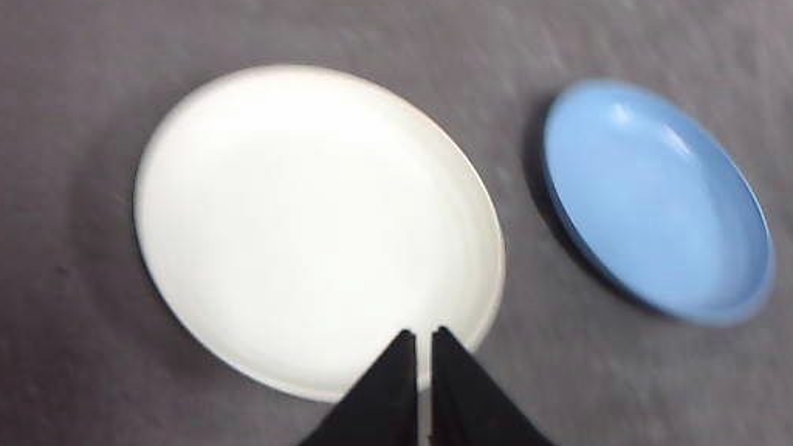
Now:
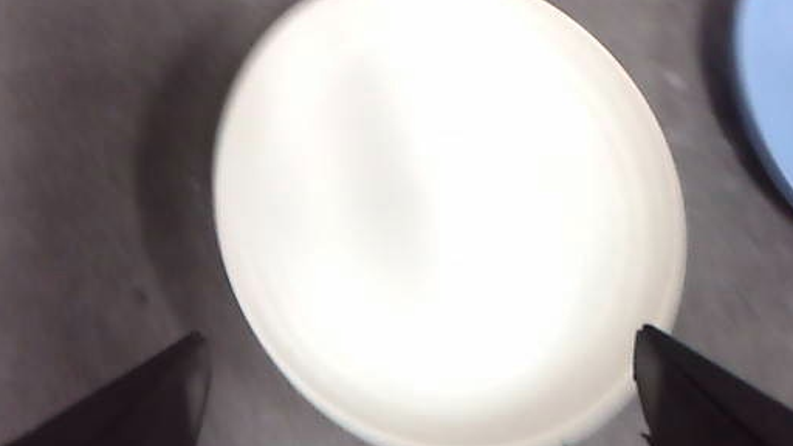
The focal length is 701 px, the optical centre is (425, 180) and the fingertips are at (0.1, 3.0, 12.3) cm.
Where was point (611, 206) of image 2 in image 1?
[451, 245]
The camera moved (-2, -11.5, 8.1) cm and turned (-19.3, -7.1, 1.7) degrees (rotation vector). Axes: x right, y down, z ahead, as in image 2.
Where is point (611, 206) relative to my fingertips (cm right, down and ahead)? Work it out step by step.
Same point in image 1: (451, 245)
Lens distortion: small
Without the rotation = (451, 245) rotated by (19.3, 7.1, -1.7) degrees = (540, 2)
Disparity in y = 2 - 206 = -204 px
Pixels from centre = 2 - 180 = -178 px
Depth = (focal length * move down - pixels from centre * move ahead) / disparity = (701 * (-11.5) - (-178) * 8.1) / (-204) = (-8061.5 - (-1441.8)) / (-204) = -6619.7 / (-204) = 32.4 cm
Right of the camera = (x - centre x) * depth / focal length = (611 - 425) * 32.4 / 701 = 8.6 cm
Down from the camera = (y - centre y) * depth / focal length = (206 - 180) * 32.4 / 701 = 1.2 cm
Offset = (right, down, depth) - fingertips = (8.6, 1.2, 32.4) - (0.1, 3.0, 12.3) = (8.5, -1.8, 20.1) cm
Between the fingers? no
